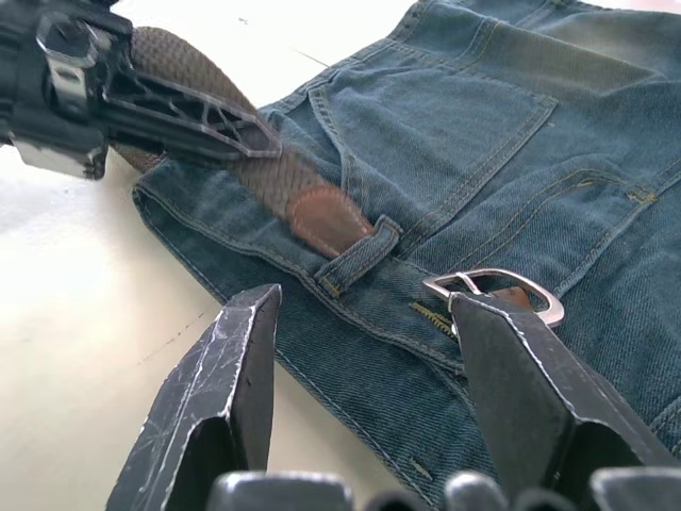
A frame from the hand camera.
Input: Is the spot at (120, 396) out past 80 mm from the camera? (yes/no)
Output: Yes.
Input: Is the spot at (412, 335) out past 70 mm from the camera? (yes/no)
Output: Yes.
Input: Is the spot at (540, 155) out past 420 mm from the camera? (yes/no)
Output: No.
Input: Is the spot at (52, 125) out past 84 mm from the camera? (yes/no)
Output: Yes.
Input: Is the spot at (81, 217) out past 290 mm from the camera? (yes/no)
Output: No.
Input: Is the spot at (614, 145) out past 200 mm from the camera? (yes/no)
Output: Yes.
